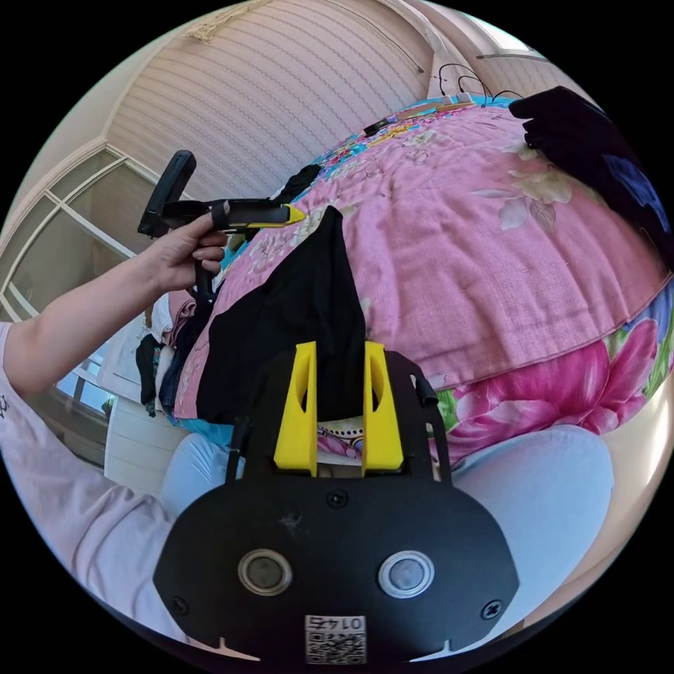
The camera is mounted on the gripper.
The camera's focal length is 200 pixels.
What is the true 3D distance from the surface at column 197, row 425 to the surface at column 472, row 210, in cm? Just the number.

63.6

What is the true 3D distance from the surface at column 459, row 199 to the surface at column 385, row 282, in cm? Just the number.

11.1

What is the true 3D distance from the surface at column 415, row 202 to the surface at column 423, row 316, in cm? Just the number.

13.6

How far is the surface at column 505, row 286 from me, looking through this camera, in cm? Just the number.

8.8

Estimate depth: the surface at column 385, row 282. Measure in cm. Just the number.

15.8

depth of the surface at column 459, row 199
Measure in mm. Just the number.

131

